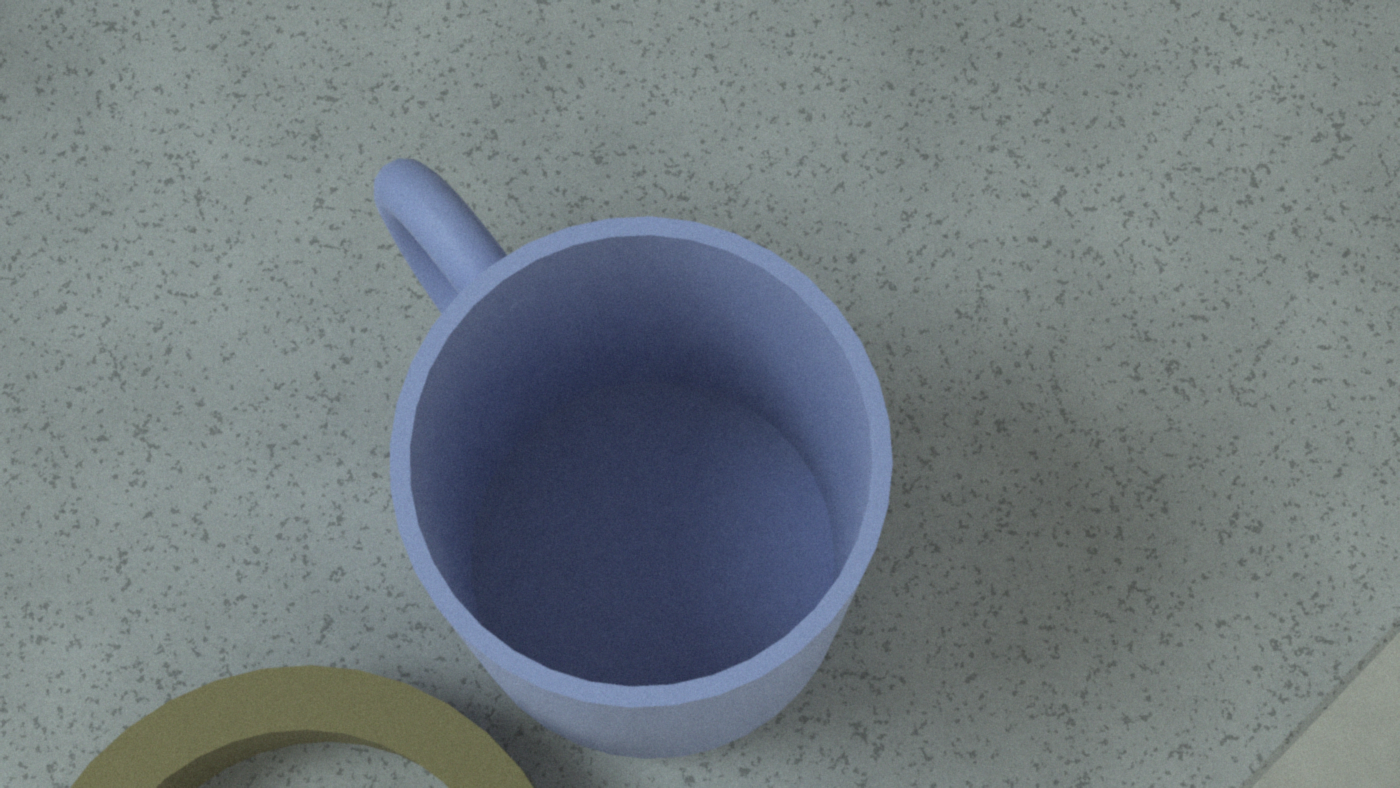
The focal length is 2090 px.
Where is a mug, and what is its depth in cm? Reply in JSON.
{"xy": [632, 467], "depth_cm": 40.1}
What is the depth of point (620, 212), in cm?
41.8
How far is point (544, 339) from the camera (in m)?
0.359
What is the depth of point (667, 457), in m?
0.402
